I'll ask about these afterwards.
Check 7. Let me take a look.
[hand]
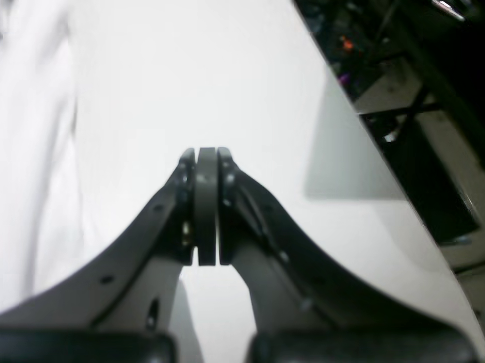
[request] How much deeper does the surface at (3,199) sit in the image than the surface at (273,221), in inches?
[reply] Around 3.5 inches, I think.
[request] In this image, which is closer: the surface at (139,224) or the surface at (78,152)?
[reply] the surface at (139,224)
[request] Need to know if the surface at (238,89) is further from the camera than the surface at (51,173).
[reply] Yes.
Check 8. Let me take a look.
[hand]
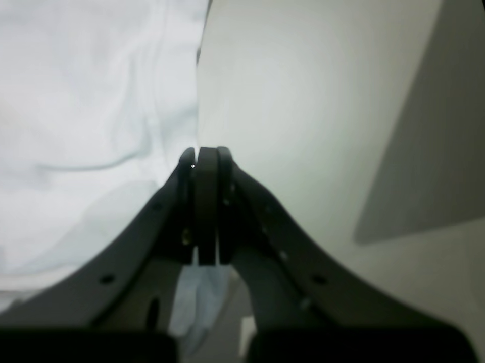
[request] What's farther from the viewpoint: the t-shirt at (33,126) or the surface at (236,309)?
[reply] My answer is the surface at (236,309).
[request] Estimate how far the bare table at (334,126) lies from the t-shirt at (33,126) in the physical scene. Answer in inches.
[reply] About 7.2 inches, straight-line.
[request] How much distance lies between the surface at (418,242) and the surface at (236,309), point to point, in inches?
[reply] About 5.9 inches apart.
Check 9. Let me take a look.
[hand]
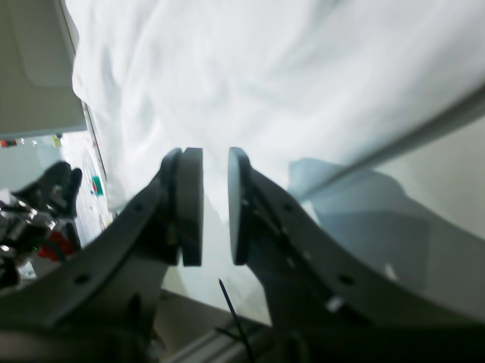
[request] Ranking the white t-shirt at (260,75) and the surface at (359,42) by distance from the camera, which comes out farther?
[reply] Farther: the white t-shirt at (260,75)
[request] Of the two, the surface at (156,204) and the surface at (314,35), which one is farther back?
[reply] The surface at (314,35) is the more distant one.
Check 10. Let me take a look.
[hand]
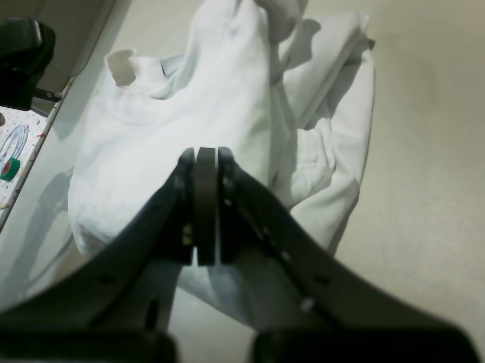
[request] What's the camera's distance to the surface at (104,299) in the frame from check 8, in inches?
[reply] It's about 2.0 inches away.
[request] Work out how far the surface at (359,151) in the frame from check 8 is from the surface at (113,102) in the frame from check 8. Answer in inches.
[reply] It's about 6.4 inches.
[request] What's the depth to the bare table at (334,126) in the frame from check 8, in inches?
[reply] That's 7.6 inches.
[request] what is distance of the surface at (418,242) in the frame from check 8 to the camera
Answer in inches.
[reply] It's 8.7 inches away.
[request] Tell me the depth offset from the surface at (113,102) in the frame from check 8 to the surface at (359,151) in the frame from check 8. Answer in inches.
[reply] 1.9 inches farther.
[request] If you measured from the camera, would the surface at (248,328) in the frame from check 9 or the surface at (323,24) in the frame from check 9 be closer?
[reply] The surface at (323,24) in the frame from check 9, I think.
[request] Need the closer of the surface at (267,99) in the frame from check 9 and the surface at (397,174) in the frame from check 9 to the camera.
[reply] The closer one is the surface at (397,174) in the frame from check 9.
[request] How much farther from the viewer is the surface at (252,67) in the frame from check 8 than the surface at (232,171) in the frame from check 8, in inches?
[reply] The gap is 3.0 inches.
